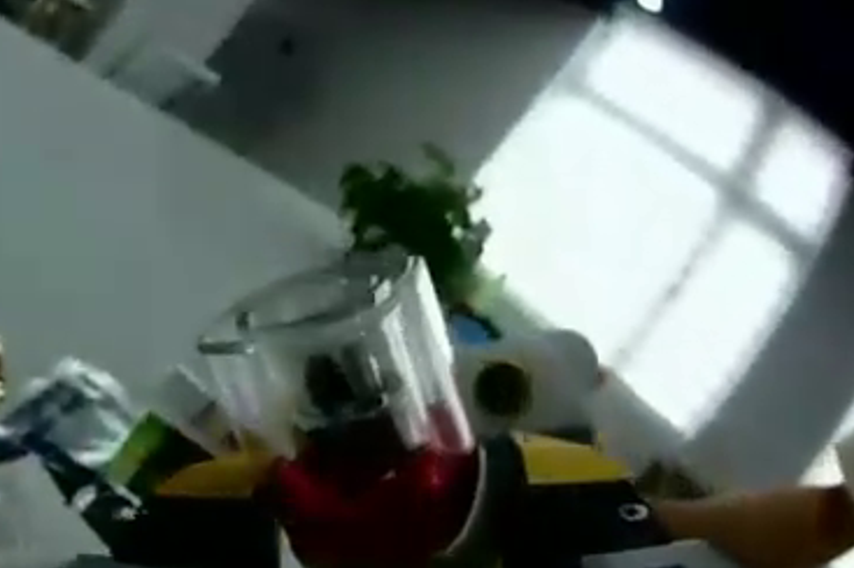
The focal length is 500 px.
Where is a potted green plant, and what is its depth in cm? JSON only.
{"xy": [392, 208], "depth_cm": 103.7}
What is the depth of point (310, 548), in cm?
8.3
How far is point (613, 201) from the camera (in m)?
2.369
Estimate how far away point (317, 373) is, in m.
0.078
